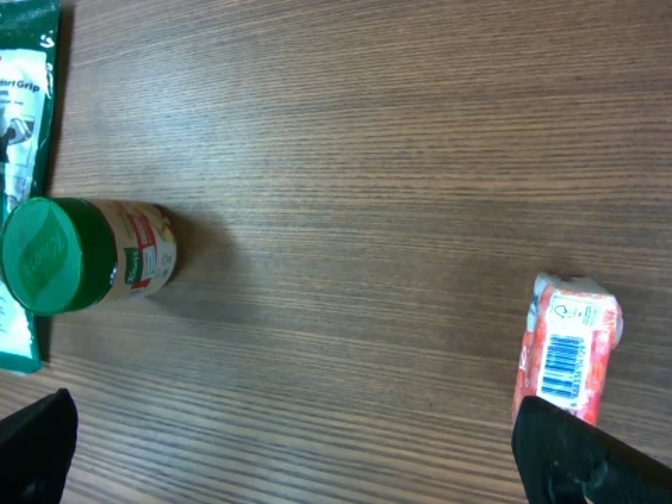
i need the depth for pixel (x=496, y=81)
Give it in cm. About 23.9 cm.
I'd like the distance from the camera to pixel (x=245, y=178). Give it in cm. About 28.5 cm.
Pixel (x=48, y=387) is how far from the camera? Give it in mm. About 352 mm.
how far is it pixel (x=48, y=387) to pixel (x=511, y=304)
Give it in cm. About 35.5 cm.
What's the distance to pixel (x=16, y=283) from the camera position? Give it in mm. About 239 mm.
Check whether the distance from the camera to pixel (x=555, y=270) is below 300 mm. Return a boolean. True
